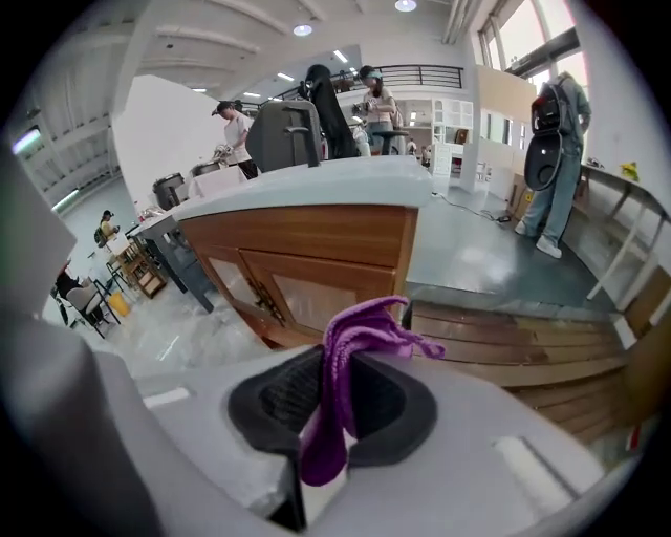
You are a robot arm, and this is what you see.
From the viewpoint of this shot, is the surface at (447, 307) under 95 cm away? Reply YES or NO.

YES

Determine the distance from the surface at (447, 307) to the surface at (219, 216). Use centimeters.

About 89.2 cm

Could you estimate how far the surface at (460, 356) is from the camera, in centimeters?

About 47.5 cm

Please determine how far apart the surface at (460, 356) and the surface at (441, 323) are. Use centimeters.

About 16.1 cm

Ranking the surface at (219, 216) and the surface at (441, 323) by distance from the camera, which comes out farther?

The surface at (441, 323)

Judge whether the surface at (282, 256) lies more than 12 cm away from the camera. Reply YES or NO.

YES

